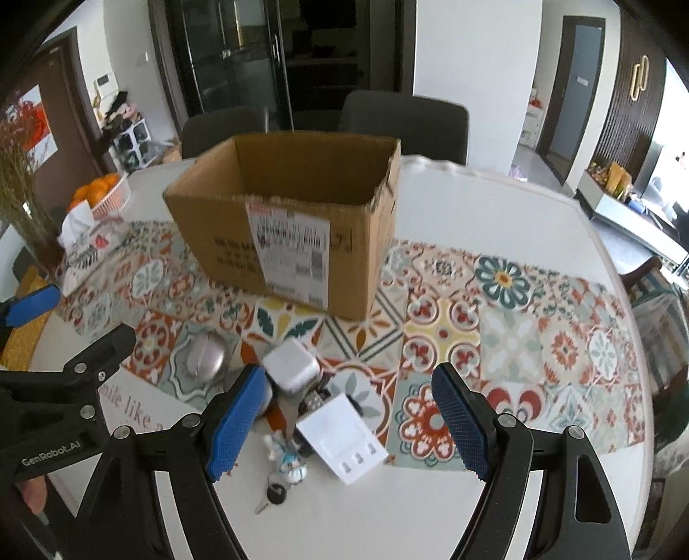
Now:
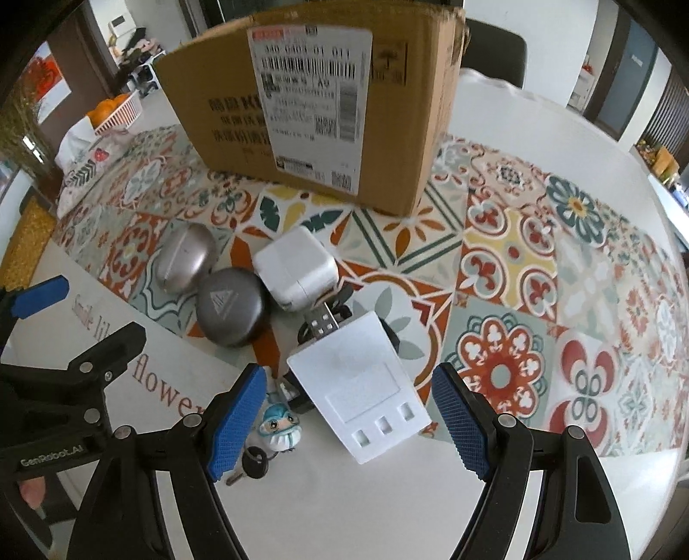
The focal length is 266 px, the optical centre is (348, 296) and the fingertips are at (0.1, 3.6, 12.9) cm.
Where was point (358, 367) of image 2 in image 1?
[338, 423]
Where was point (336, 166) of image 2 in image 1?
[311, 292]
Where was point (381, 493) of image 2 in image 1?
[364, 505]
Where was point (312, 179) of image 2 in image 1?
[295, 298]
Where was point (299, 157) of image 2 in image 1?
[285, 284]
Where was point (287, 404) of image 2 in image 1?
[297, 451]
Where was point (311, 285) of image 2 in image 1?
[303, 377]
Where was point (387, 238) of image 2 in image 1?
[350, 338]
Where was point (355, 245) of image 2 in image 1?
[329, 345]
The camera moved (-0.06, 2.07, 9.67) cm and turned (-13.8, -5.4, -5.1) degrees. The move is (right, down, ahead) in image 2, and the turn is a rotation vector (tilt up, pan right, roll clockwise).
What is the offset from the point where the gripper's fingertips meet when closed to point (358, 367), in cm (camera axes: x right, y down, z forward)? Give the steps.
In image 1: (338, 423)
Lens distortion: too large to triangulate
Depth by eye ≈ 12.7 cm
Right of the camera = (x - centre x) * depth / focal length = (358 - 348) * 12.7 / 266 = 0.5 cm
Down from the camera = (y - centre y) * depth / focal length = (367 - 296) * 12.7 / 266 = 3.4 cm
Offset = (right, down, depth) - fingertips = (0.5, 3.4, 12.7) - (0.1, 3.6, 12.9) = (0.4, -0.2, -0.2) cm
If I closed now, would that point be between the fingertips? yes
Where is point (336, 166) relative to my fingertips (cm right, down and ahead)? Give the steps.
In image 1: (311, 292)
Lens distortion: too large to triangulate
Depth by eye ≈ 17.3 cm
Right of the camera ≈ -0.8 cm
Down from the camera ≈ -9.2 cm
Offset = (right, down, depth) - fingertips = (-0.8, -9.2, 17.3) - (0.1, 3.6, 12.9) = (-0.9, -12.8, 4.4) cm
If I closed now, would that point be between the fingertips? no
